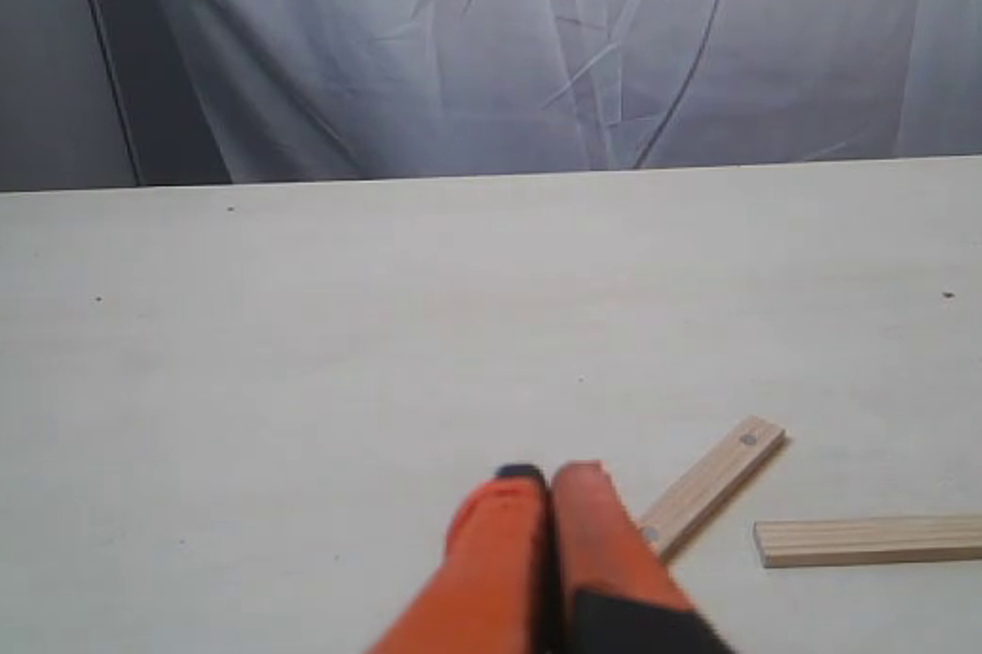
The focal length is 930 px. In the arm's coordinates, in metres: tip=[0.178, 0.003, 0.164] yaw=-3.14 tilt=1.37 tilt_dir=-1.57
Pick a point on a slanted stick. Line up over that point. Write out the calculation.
Slanted stick: pixel (713, 485)
Going straight down, the gripper lands: below the picture
Gap right in the picture ≈ 0.072 m
Gap up in the picture ≈ 0.211 m
Picture right, in the arm's axes = (cos(yaw), sin(yaw)) = (cos(-3.14), sin(-3.14)) = (-1.000, -0.002)
Picture up, in the arm's axes = (-sin(yaw), cos(yaw)) = (0.002, -1.000)
Move = gap right · picture right + gap up · picture up = 0.072 · (-1.000, -0.002) + 0.211 · (0.002, -1.000) = (-0.072, -0.211) m
Goal = tip + move = (0.178, 0.003) + (-0.072, -0.211) = (0.106, -0.208) m
Distance to move = √((-0.072)² + (-0.211)²) = 0.223 m
Lined up already (within 0.02 m)? 0.223 ≥ 0.02, so no
